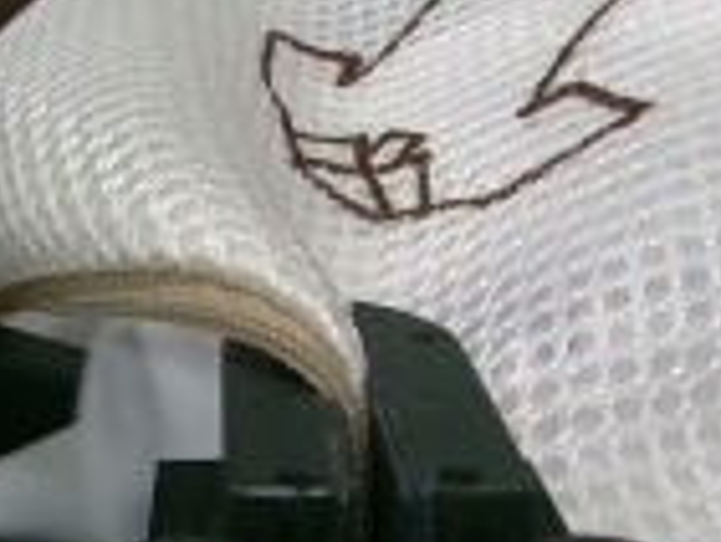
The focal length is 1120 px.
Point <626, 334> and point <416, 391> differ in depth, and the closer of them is point <416, 391>.
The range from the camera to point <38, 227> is 12cm.
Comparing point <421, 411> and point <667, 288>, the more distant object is point <667, 288>.
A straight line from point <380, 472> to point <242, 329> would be 2cm long.
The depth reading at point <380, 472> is 9cm.
